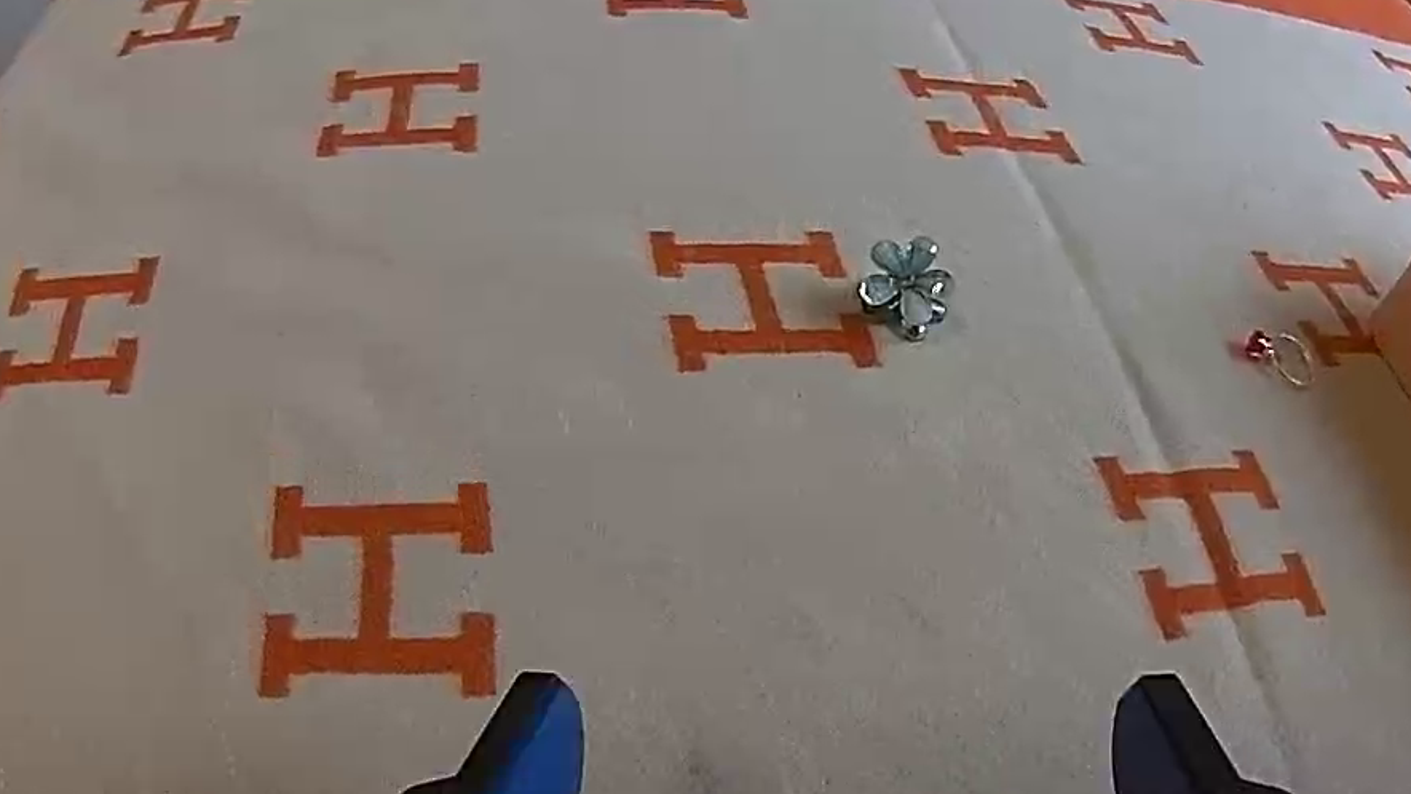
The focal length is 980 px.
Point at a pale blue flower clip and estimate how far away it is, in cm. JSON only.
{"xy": [907, 291], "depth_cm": 22.1}
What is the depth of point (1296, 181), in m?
0.30
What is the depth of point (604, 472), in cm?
19.1
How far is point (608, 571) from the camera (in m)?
0.18
